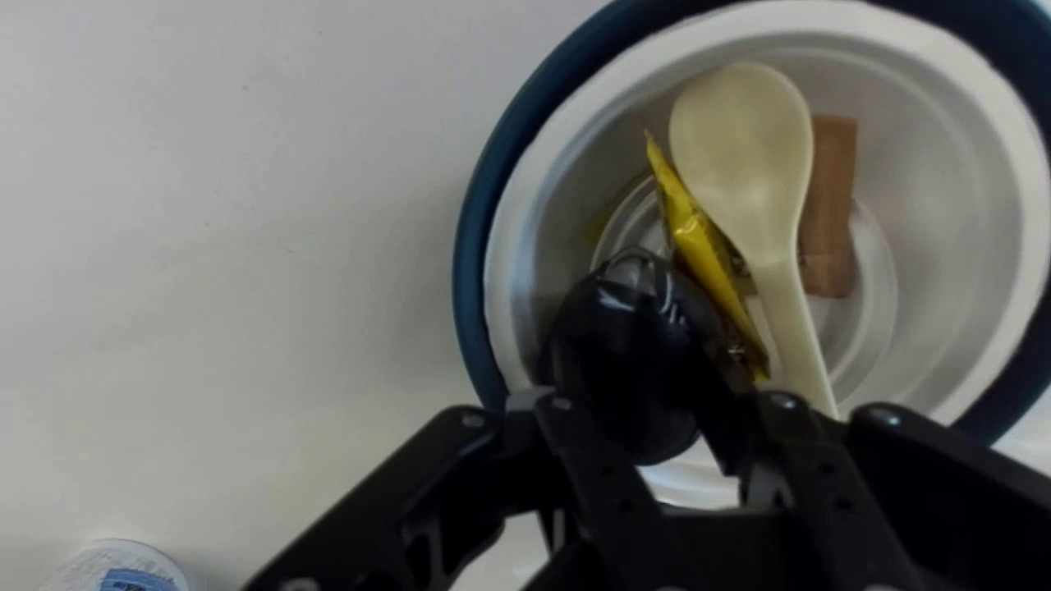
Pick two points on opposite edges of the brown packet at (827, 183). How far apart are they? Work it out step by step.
Actual span ≈ 5.5 cm
Endpoints: (825, 296), (829, 116)
Span in the image = √((829 − 825)² + (296 − 116)²) = 180 px
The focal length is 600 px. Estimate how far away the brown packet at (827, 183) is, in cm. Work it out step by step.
Distance from the camera = focal length × actual span ÷ span in the image = 600 × 5.5 ÷ 180 = 18.3 cm
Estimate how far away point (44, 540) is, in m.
0.298
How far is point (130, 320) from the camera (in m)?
0.248
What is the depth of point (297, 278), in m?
0.239
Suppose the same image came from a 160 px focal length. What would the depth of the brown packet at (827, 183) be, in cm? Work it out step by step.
Distance from the camera = focal length × actual span ÷ span in the image = 160 × 5.5 ÷ 180 = 4.9 cm
